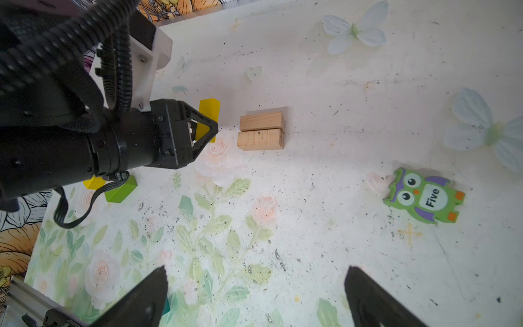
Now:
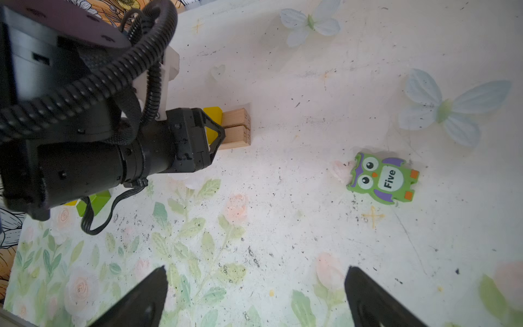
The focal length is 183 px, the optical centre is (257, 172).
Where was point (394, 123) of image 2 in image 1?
[438, 141]
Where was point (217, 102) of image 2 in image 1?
[251, 103]
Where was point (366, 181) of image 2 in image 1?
[407, 197]
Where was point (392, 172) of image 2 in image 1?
[436, 191]
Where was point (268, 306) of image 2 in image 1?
[292, 311]
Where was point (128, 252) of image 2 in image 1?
[152, 241]
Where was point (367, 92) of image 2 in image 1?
[410, 107]
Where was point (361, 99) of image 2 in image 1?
[404, 113]
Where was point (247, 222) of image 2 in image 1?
[276, 225]
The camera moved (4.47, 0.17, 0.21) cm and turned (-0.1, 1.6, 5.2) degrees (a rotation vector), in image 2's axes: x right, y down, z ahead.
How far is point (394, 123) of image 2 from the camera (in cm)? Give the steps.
Match in image 1: (438, 141)
Lens distortion: small
With the camera's turn undone = (438, 141) rotated by (0.1, -1.6, -5.2) degrees = (425, 126)
Shift in x = 425 - 394 = 31 px
Pixels from centre = 425 - 257 = 168 px
Depth = (focal length * move right - pixels from centre * move ahead) / shift = (183 * 4.47 - 168 * 0.21) / 31 = (818.01 - 35.28) / 31 = 782.73 / 31 = 25.2 cm
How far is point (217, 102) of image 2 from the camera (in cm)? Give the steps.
Match in image 1: (251, 103)
Lens distortion: small
With the camera's turn undone = (251, 103) rotated by (0.1, -1.6, -5.2) degrees = (240, 104)
Shift in x = 240 - 217 = 23 px
Pixels from centre = 240 - 257 = -17 px
Depth = (focal length * move right - pixels from centre * move ahead) / shift = (183 * 4.47 - (-17) * 0.21) / 23 = (818.01 - (-3.57)) / 23 = 821.58 / 23 = 35.7 cm
